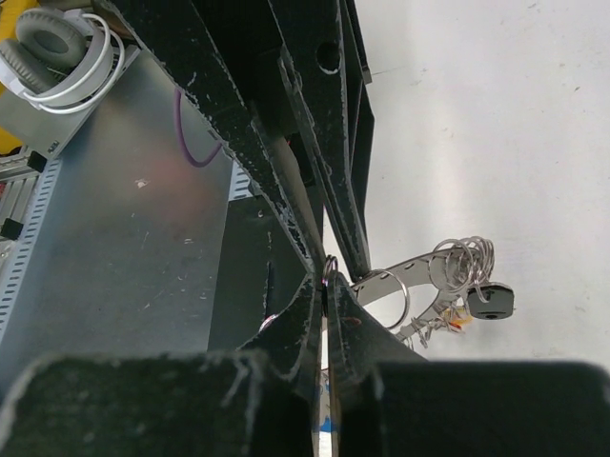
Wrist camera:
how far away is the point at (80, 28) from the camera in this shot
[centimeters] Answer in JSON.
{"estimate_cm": 72.2}

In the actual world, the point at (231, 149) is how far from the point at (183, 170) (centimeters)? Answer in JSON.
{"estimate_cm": 45.7}

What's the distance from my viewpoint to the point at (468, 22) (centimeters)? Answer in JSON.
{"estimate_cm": 48.9}

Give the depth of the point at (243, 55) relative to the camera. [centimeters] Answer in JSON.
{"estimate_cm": 13.1}

